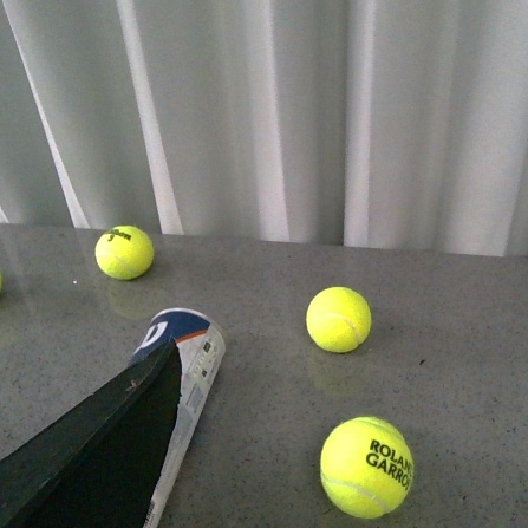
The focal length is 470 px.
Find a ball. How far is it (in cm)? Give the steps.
Pixel: (366, 457)
Opposite edges: (320, 467), (412, 467)
Size in pixels = 412 - 320 = 92 px
Real size: about 6.3 cm
Depth = focal length * real size / size in pixels = 470 * 6.3 / 92 = 32.2 cm
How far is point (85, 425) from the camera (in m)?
0.07
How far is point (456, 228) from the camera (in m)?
0.68
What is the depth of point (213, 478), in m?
0.37
